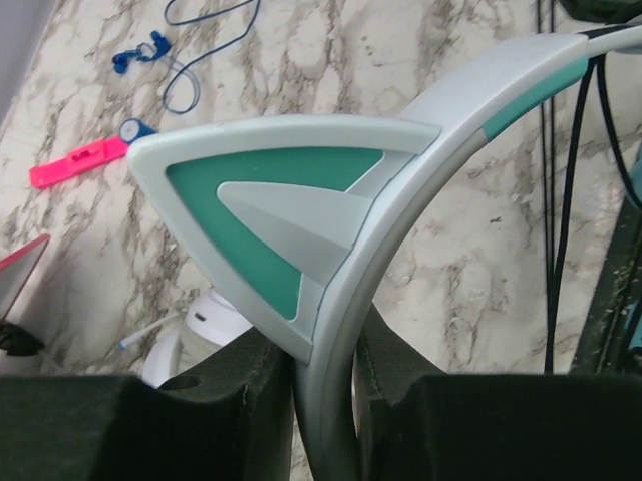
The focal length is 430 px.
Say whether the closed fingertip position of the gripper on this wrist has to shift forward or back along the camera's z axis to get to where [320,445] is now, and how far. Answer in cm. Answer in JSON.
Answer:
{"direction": "back", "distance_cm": 5.2}

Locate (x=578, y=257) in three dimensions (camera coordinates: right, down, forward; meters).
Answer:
(0.217, 0.014, 0.351)

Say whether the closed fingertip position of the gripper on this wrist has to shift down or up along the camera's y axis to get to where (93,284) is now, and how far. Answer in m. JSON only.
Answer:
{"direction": "down", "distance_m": 0.029}

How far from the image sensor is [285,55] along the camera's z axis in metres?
0.47

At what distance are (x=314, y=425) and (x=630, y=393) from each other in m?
0.07

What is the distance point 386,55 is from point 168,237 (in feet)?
0.98

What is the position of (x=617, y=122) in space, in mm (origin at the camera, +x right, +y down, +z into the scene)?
(257, -102, 359)

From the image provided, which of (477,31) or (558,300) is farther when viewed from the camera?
(477,31)

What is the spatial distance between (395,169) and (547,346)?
12.97 inches

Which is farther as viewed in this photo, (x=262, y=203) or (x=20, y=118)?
(x=20, y=118)

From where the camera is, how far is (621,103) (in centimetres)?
36.0

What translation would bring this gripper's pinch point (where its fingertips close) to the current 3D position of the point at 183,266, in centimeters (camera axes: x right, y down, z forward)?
(-14.7, 0.7, 31.9)

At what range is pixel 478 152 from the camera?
391 millimetres

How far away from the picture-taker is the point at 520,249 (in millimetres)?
367

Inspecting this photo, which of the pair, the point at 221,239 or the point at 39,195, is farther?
the point at 39,195

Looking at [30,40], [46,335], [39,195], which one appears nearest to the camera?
[46,335]

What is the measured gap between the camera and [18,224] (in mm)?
551

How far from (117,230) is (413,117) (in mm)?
478

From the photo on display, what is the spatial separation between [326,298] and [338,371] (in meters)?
0.02

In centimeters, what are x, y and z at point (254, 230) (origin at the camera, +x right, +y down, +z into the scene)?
(-1.2, -0.2, 8.1)

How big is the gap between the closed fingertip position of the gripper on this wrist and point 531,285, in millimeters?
276

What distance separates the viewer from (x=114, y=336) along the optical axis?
1.575 feet

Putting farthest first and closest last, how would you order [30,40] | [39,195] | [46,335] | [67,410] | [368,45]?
[30,40]
[39,195]
[46,335]
[368,45]
[67,410]

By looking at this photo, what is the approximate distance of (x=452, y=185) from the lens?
394mm

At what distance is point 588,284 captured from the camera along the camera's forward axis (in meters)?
0.35

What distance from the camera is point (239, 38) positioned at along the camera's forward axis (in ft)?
1.62
